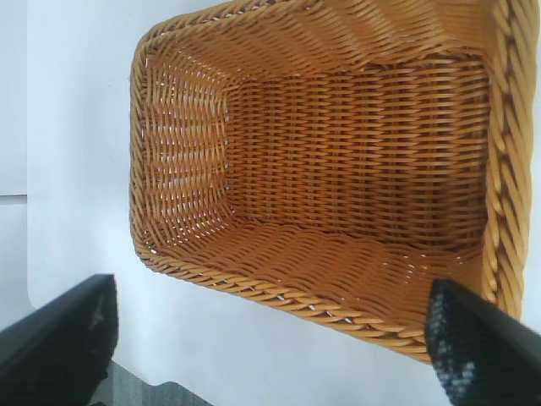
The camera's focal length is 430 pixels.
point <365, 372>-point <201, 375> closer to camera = point <365, 372>
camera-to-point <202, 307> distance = 0.443 m
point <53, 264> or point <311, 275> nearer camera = point <311, 275>
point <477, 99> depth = 0.262 m
